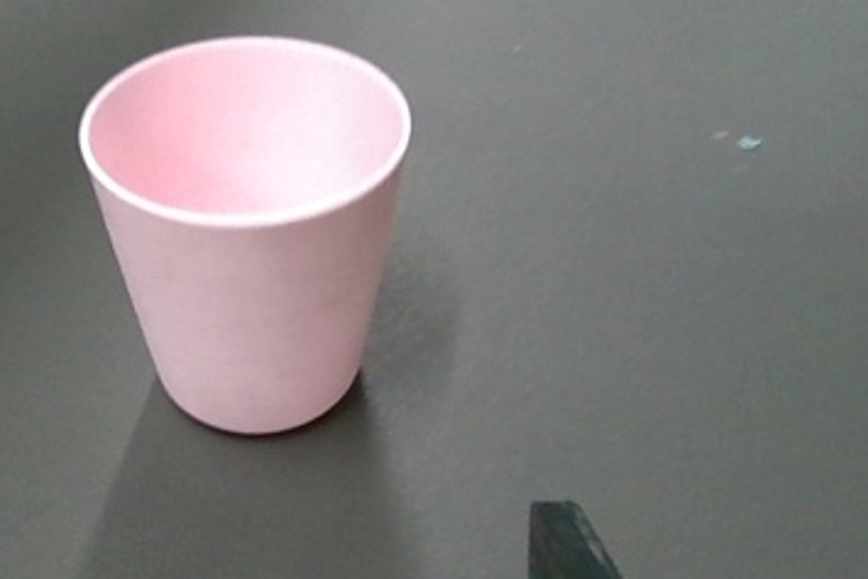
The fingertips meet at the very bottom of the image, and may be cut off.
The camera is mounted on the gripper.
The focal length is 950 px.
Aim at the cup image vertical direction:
Up.
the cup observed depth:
8 in.
